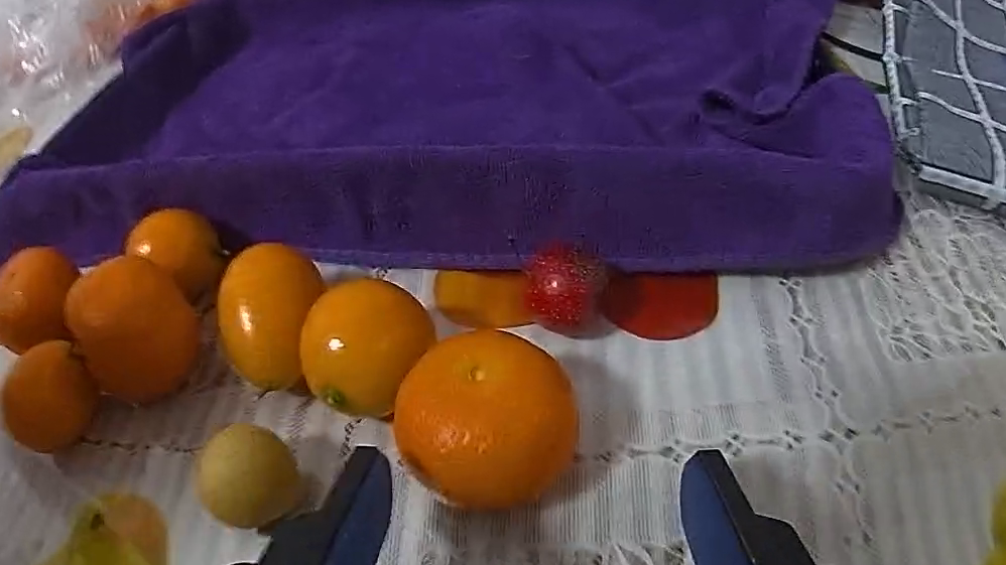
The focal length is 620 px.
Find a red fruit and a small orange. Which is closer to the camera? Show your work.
Red fruit: pixel (566, 283), depth: about 15.7 cm
Small orange: pixel (487, 424), depth: about 12.0 cm
Depths: 12.0 < 15.7
Closer to the camera: small orange
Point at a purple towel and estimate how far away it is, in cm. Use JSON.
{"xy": [644, 106], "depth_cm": 22.8}
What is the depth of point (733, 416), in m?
0.146
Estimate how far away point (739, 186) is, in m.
0.155
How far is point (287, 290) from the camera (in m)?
0.153
